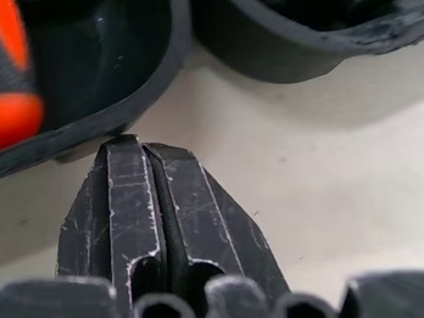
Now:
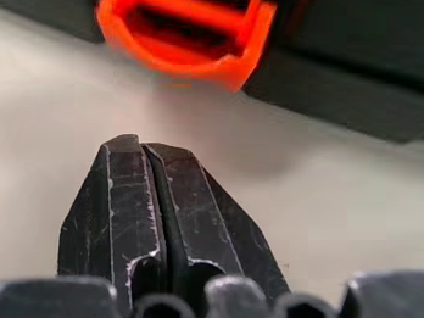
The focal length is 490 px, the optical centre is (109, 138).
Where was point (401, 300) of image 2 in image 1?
on the gripper
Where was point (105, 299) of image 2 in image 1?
on the gripper
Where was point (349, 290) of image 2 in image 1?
on the gripper
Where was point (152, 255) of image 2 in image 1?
on the gripper
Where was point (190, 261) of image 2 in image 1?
on the gripper
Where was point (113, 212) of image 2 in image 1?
on the gripper
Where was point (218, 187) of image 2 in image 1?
on the gripper
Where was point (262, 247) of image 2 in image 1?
on the gripper
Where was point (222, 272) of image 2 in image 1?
on the gripper
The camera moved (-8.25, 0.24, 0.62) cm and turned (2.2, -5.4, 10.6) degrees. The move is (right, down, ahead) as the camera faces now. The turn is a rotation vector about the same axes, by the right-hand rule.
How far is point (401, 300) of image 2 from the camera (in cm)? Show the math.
Same point in image 1: it moves with the camera, so can't triangulate
Estimated depth ~ 5.0 cm
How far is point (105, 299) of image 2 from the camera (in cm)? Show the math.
Same point in image 1: it moves with the camera, so can't triangulate
Estimated depth ~ 5.1 cm
